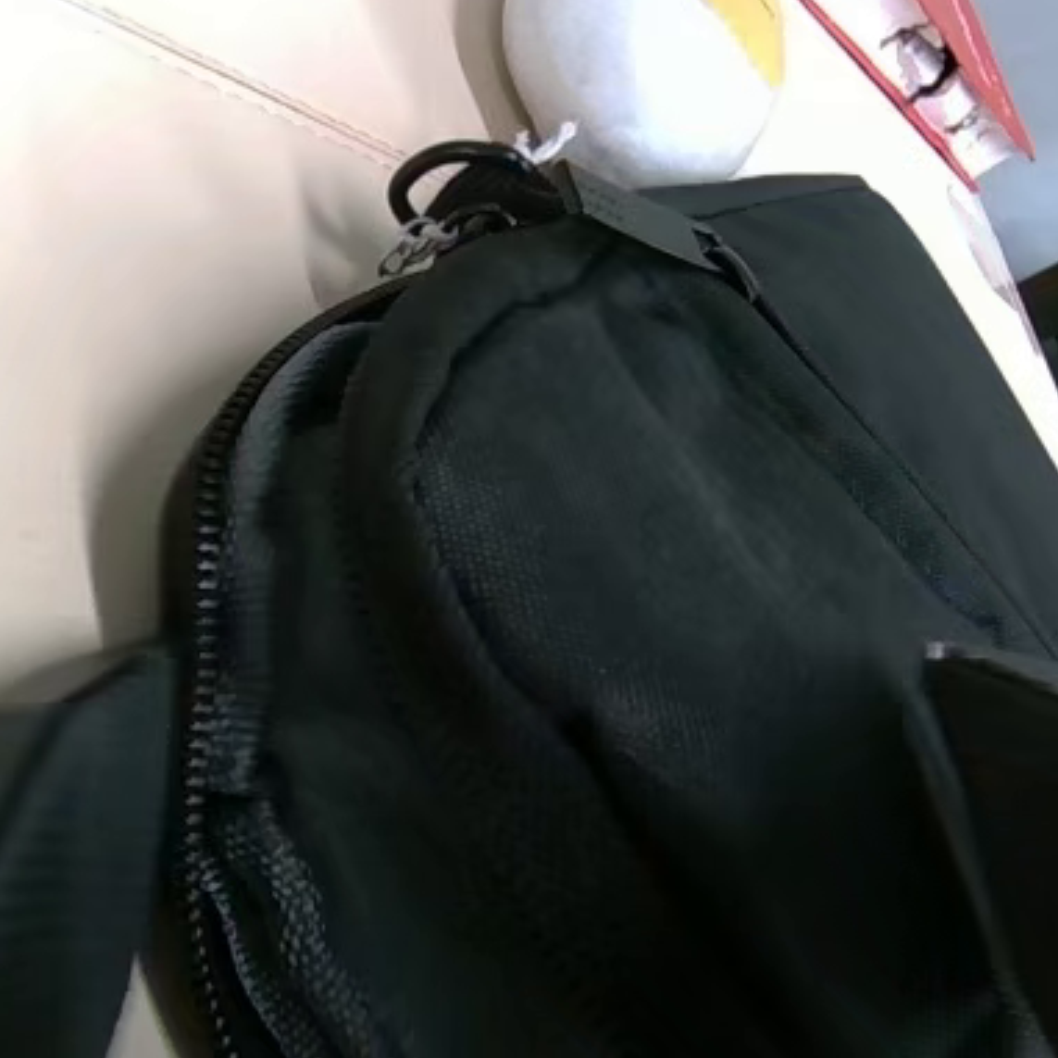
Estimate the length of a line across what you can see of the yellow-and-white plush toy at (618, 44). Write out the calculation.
Physical size ≈ 5.8 cm
Edge pixels: (506, 44), (781, 44)
Size in the image = 781 - 506 = 275 px
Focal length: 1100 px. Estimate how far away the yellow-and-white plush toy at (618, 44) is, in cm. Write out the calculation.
Depth = focal length * physical size / size in the image = 1100 * 5.8 / 275 = 23.2 cm
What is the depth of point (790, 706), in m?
0.108
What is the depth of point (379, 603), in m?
0.095
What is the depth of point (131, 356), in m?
0.122
